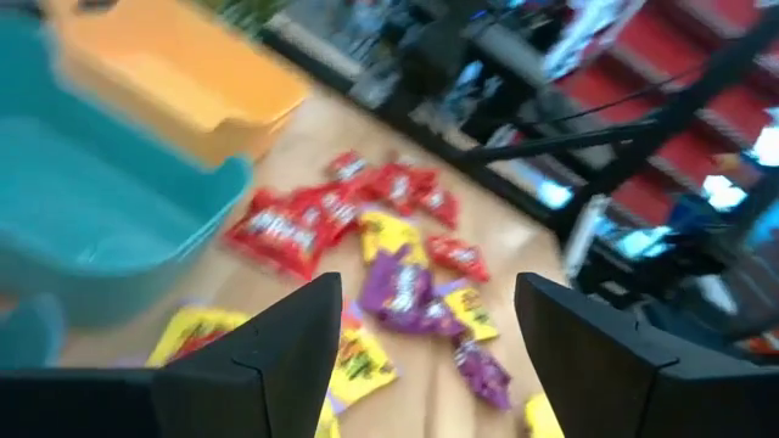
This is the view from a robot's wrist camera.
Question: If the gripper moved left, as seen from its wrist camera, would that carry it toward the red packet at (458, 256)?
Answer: No.

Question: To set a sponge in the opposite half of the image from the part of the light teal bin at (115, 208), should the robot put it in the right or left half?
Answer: Right.

